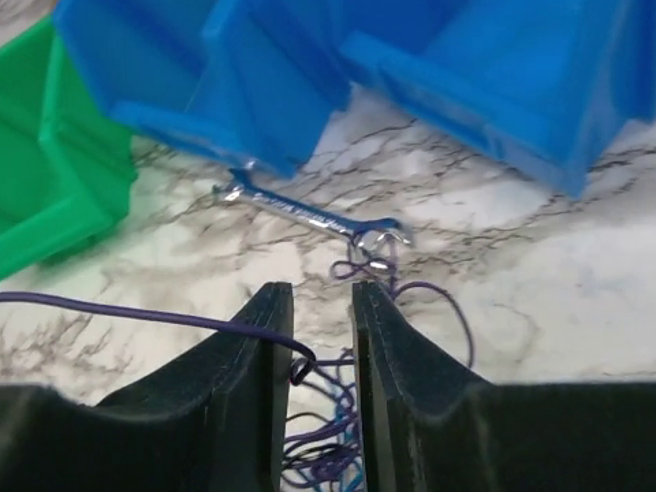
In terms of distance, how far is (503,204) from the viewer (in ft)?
0.87

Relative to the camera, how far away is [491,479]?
0.102 ft

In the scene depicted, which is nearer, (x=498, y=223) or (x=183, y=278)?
(x=498, y=223)

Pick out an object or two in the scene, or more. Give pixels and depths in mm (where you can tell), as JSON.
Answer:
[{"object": "cables", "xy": [320, 443]}, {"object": "blue bins", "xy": [491, 6], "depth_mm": 312}]

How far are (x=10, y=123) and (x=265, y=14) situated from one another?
0.31 m

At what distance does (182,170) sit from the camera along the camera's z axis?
0.39 metres

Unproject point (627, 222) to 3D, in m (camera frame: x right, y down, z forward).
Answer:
(0.134, -0.011, 0.234)

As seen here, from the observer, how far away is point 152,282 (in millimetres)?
360

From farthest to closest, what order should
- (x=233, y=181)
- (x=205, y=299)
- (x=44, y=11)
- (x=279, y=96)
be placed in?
(x=44, y=11) → (x=233, y=181) → (x=205, y=299) → (x=279, y=96)

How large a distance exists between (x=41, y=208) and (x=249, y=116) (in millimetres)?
271

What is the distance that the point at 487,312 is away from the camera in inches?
9.80

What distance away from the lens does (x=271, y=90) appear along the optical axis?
11.09 inches

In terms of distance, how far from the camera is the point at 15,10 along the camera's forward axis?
2.170 ft

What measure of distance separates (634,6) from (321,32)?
0.16 meters

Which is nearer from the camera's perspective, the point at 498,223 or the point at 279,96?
the point at 498,223

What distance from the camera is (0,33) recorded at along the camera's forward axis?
0.66 meters

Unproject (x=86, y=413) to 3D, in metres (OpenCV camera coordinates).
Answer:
(-0.018, 0.012, 0.041)

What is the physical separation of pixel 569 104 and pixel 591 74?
0.01m
